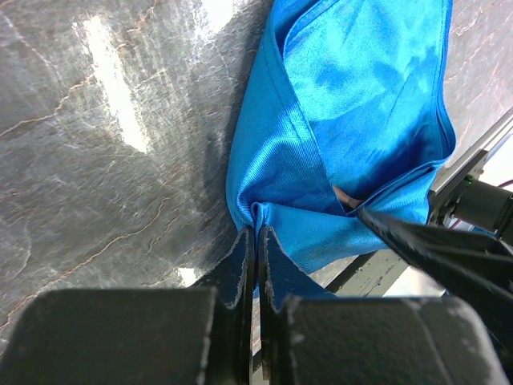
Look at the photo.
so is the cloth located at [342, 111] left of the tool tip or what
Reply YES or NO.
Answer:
NO.
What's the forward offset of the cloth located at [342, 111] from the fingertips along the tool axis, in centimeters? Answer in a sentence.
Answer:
The forward offset of the cloth located at [342, 111] from the gripper's fingertips along the gripper's pointing direction is 7.5 cm.
